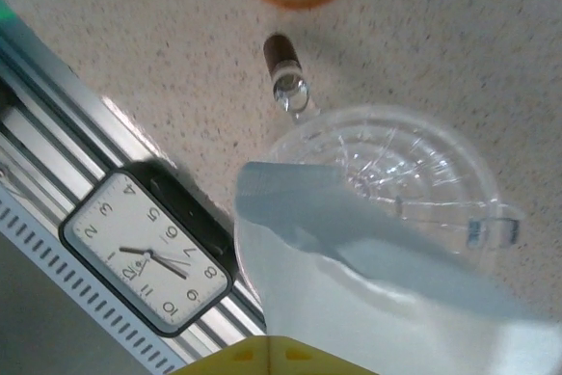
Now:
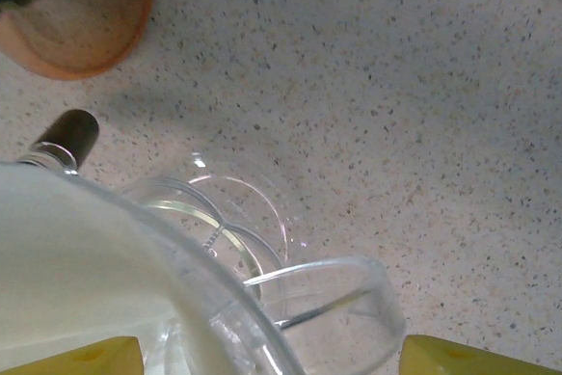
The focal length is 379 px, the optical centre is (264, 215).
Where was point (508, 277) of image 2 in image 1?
[510, 253]
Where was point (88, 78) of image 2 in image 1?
[283, 7]
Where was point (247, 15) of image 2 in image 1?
[419, 5]
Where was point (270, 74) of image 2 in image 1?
[416, 56]
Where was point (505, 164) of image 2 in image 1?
[544, 179]
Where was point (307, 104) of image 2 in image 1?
[432, 88]
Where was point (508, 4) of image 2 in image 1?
out of view
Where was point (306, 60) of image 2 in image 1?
[445, 55]
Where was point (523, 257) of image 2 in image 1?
[526, 244]
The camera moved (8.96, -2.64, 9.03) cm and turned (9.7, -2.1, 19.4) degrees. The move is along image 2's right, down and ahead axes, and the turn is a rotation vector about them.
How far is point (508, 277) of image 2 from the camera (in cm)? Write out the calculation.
Match in image 1: (510, 253)
Lens distortion: small
Corrected for the turn = (510, 253) rotated by (-9.7, 2.1, -19.4) degrees = (543, 229)
Parallax in y = 229 - 277 = -48 px
Pixels from centre = 229 - 215 = 14 px
Depth = (focal length × move down - pixels from centre × move ahead) / parallax = (379 × (-2.64) - 14 × 9.03) / (-48) = (-1000.56 - 126.42) / (-48) = -1126.98 / (-48) = 23.5 cm
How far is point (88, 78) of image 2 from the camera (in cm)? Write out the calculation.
Match in image 1: (283, 7)
Lens distortion: small
Corrected for the turn = (283, 7) rotated by (-9.7, 2.1, -19.4) degrees = (240, 86)
Parallax in x = 240 - 88 = 152 px
Pixels from centre = 240 - 264 = -24 px
Depth = (focal length × move right - pixels from centre × move ahead) / parallax = (379 × 8.96 - (-24) × 9.03) / 152 = (3395.84 - (-216.72)) / 152 = 3612.56 / 152 = 23.8 cm
